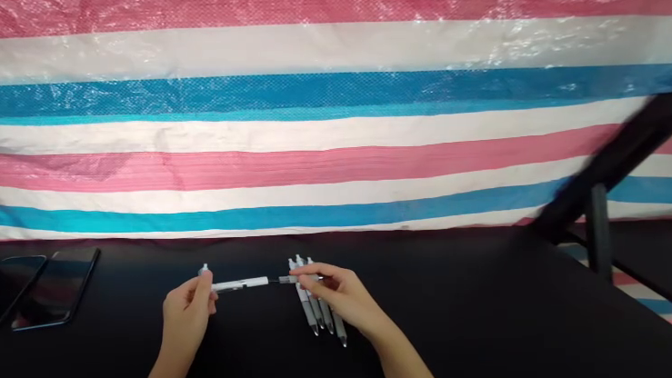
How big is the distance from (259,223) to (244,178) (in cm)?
13.1

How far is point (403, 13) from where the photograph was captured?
0.275 meters

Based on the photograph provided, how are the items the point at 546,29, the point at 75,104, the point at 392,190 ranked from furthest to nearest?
the point at 392,190, the point at 546,29, the point at 75,104

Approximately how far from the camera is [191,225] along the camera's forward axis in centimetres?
43.6

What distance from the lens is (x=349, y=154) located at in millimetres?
397

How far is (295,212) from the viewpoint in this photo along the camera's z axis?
47.0cm

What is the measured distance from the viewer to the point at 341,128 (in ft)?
1.172

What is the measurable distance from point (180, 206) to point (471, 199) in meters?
0.483

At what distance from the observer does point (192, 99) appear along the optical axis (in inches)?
10.55

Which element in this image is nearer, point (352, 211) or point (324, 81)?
point (324, 81)

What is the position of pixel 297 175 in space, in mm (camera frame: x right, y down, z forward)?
(-53, -24, 400)

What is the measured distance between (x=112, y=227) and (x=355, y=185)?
401 mm

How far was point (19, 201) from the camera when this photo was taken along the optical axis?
0.323m

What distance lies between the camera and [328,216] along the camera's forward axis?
496mm

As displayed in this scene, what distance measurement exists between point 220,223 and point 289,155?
0.653 ft

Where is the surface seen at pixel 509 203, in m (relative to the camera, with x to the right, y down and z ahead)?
(0.296, 0.031, 0.634)

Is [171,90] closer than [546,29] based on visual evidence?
Yes

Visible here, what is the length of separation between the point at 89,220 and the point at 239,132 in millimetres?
324

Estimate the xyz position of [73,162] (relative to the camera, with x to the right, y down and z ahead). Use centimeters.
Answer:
(-34.3, -4.3, 30.1)

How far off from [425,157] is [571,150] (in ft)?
0.876

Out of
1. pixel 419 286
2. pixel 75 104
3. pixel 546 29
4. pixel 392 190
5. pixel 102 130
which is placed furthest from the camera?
pixel 419 286

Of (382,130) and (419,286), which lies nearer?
(382,130)

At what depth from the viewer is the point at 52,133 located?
0.276m
